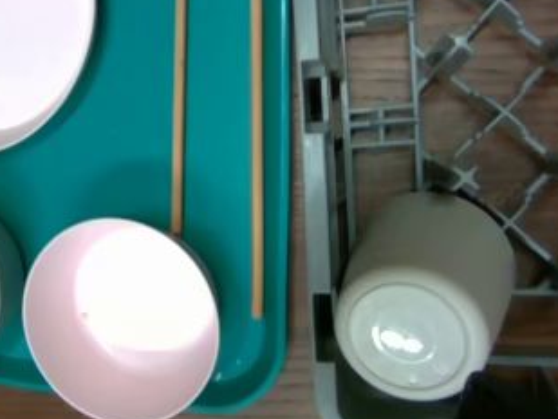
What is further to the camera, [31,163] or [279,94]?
[31,163]

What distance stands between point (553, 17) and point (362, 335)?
19.4 centimetres

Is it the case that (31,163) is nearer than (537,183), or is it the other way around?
(537,183)

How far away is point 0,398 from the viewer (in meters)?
0.397

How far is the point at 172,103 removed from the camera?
35.0 centimetres

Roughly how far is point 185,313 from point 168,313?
1.1cm

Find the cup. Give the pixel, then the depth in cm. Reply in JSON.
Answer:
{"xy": [425, 298], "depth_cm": 23.1}

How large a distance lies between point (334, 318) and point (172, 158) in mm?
152

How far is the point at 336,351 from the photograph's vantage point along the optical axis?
25.5 centimetres

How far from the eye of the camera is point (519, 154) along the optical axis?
12.89 inches

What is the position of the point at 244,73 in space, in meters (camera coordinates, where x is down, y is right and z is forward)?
(-0.080, -0.021, 0.342)

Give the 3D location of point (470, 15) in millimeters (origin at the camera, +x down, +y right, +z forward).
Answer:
(-101, 97, 322)

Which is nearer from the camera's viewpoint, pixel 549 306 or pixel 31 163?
pixel 549 306

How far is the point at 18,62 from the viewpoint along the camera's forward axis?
35.9 cm

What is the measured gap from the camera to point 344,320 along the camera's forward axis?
0.242m

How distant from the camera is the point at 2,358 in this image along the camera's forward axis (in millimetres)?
387

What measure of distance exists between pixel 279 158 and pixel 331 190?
0.089 meters

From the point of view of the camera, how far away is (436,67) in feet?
0.931
